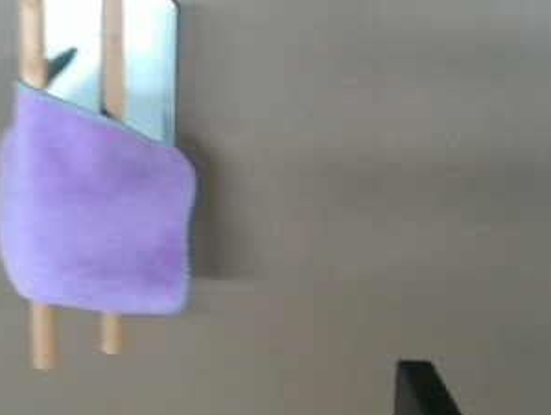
Compare the spot at pixel (61,130) with the spot at pixel (161,65): which one is closer to the camera?

the spot at pixel (61,130)

Tell me the distance from the viewpoint to the spot at pixel (452,231).

approx. 573 millimetres

What depth does the camera see the spot at pixel (373,131) at?

approx. 550 millimetres

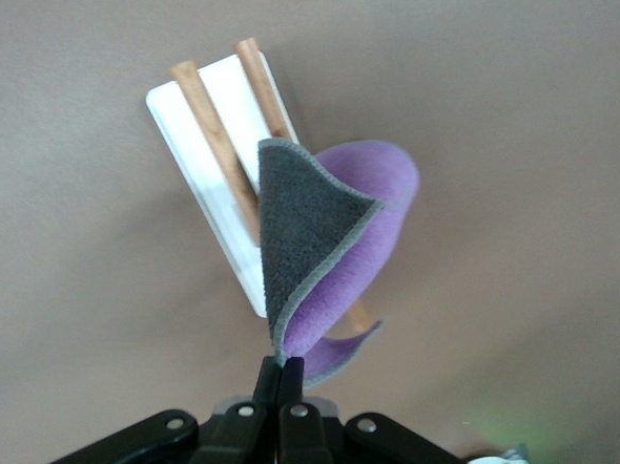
Compare the spot at pixel (513,440) with the spot at pixel (585,234): which one is closer to the camera?

the spot at pixel (585,234)

Tell me the distance from the viewpoint to the spot at pixel (82,259).

approx. 363 millimetres

What depth does the camera see the spot at pixel (103,443) at?

approx. 101 millimetres

